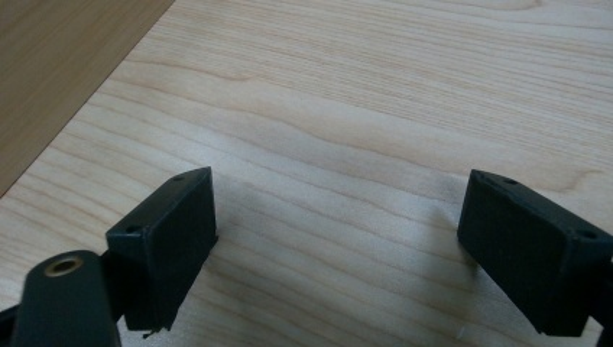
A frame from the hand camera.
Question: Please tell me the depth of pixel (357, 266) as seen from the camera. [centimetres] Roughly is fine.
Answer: ~10 centimetres.

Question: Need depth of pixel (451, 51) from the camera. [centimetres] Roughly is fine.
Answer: ~14 centimetres.

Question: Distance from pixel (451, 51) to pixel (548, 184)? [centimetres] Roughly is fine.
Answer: ~7 centimetres.

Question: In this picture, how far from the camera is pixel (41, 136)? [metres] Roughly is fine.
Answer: ~0.12 metres.

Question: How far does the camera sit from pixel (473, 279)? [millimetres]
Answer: ~97 millimetres.

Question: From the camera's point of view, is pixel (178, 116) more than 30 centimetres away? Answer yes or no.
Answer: No.

